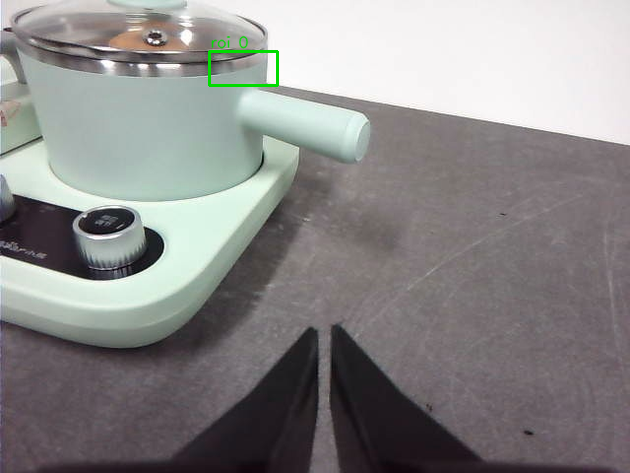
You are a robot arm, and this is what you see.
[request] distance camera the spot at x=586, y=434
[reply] 24.3 centimetres
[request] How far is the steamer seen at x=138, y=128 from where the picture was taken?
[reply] 26.2 centimetres
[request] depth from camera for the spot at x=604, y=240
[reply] 41.8 centimetres
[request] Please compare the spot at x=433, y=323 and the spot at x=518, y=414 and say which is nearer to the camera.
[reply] The spot at x=518, y=414
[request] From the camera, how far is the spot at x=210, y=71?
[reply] 26.2 centimetres
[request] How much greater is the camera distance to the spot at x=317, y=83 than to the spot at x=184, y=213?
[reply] 44.5 centimetres
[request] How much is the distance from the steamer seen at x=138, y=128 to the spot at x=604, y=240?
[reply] 40.9 centimetres
